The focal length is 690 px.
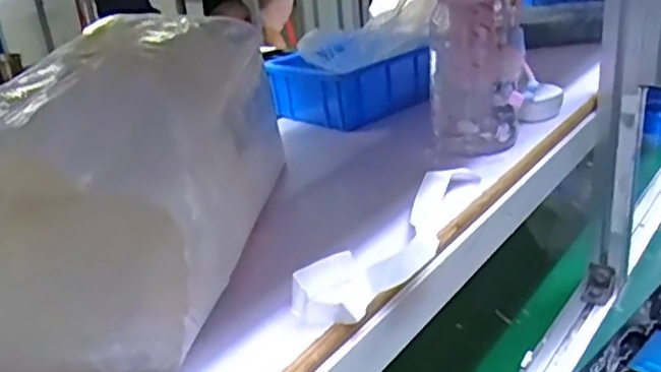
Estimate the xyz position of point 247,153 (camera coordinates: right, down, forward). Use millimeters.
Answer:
(-60, -23, 501)

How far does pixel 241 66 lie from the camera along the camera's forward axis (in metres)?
0.524

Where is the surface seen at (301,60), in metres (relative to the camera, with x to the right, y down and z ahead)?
(-0.030, -0.130, 0.716)

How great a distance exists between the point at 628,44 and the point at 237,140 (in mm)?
418

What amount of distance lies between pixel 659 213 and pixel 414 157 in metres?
0.582

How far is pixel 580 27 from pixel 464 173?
499mm

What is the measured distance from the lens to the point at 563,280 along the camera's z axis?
79.9 centimetres

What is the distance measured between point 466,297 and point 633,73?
0.290 metres

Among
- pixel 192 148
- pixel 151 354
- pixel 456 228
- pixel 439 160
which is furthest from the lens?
pixel 439 160

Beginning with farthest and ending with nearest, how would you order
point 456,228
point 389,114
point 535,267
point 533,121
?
point 535,267 > point 389,114 > point 533,121 > point 456,228

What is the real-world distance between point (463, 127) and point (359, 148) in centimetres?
10.2

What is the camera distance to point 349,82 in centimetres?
67.7

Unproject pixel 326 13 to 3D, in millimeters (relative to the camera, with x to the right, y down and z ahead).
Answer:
(-4, -216, 864)

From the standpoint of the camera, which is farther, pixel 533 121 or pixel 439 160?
pixel 533 121

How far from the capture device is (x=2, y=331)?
0.379 m

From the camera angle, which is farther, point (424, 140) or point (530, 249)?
point (530, 249)

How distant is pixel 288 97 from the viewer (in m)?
0.753

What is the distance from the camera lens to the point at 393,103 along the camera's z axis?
0.769 m

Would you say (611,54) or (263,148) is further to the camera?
(611,54)

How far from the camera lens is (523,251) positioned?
883 mm

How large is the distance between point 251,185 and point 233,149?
45 mm

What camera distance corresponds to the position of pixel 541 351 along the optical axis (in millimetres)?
718

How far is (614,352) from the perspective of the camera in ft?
2.274
